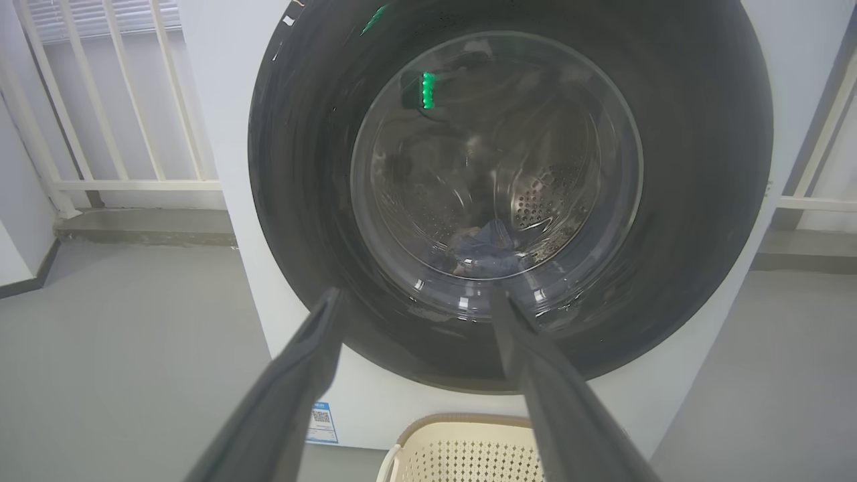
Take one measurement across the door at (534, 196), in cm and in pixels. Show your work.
Physical size: about 45.9 cm
Edges: (254, 196), (763, 196)
Apparent size = 763 - 254 = 509 px
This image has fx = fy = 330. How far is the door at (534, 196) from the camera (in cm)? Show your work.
Depth = focal length * physical size / apparent size = 330 * 45.9 / 509 = 29.8 cm
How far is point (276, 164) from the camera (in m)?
0.304
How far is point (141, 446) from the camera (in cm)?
54.8
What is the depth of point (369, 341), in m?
0.438
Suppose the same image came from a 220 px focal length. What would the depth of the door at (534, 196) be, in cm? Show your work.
Depth = focal length * physical size / apparent size = 220 * 45.9 / 509 = 19.8 cm
